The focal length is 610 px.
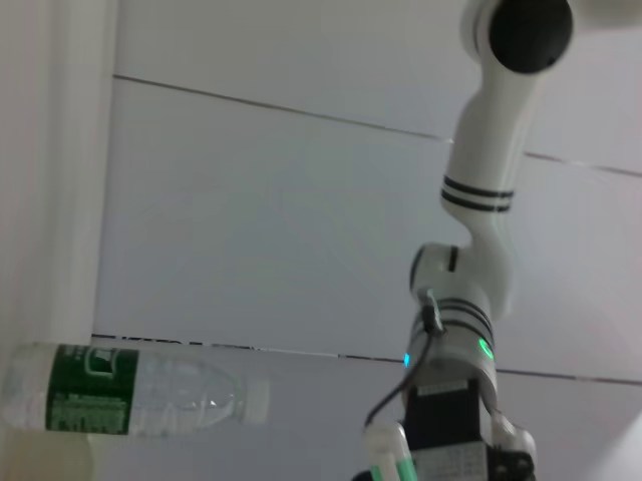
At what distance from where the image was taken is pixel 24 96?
1.274 feet

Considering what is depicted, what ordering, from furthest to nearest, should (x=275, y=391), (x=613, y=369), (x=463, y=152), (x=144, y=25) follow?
(x=613, y=369) → (x=275, y=391) → (x=144, y=25) → (x=463, y=152)

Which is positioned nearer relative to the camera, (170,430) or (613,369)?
(170,430)

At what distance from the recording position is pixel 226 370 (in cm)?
96.0

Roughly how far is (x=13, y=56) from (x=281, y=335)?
2.374ft

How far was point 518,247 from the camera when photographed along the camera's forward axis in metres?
1.015

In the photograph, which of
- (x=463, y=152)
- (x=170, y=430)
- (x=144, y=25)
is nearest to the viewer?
(x=170, y=430)

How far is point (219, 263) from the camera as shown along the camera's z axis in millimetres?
946

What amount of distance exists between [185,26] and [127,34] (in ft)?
0.239

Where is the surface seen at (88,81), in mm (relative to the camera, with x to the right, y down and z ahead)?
(-236, -159, 605)

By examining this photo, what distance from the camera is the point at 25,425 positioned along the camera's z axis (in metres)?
0.407

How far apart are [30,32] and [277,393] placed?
673 mm

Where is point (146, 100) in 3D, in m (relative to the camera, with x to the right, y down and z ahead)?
(-0.244, -0.191, 0.824)

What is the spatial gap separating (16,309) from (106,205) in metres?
0.477

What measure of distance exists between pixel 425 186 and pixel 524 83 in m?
0.489

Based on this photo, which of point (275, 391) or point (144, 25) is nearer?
point (144, 25)

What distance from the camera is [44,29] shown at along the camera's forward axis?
414 mm

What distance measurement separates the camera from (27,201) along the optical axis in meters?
0.424

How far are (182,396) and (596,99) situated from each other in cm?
78.0

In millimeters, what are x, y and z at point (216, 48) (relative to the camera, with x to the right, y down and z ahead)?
(-148, -257, 810)

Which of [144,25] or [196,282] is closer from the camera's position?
[144,25]

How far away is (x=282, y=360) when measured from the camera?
1013mm

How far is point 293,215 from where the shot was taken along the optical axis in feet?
3.055
